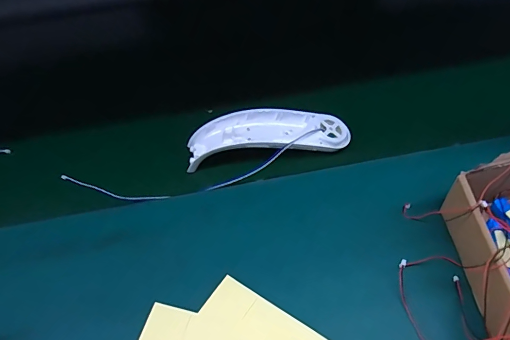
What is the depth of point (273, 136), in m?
0.453
